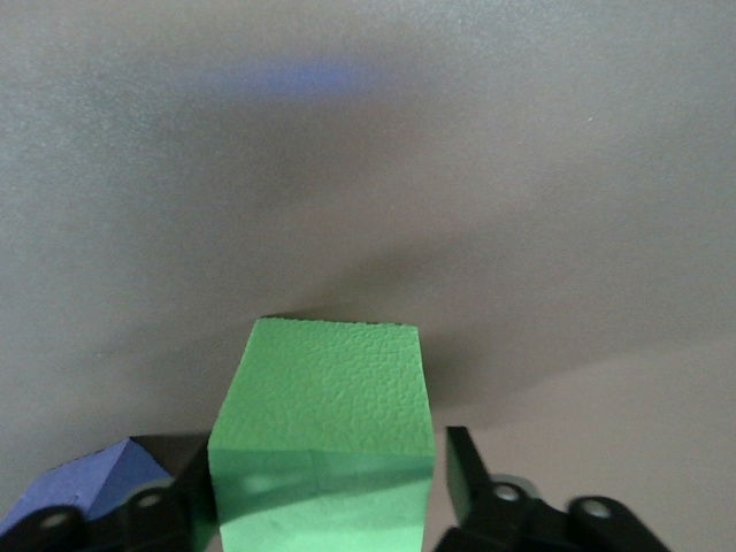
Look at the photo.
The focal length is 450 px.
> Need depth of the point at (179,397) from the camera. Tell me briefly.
The depth of the point at (179,397) is 18.3 cm.
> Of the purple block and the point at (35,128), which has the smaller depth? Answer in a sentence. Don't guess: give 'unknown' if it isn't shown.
Comparing the purple block and the point at (35,128), the smaller distance from the camera belongs to the point at (35,128).
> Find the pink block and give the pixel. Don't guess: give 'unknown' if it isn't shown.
unknown
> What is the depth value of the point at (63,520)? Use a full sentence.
The distance from the camera to the point at (63,520) comes out to 9.9 cm.
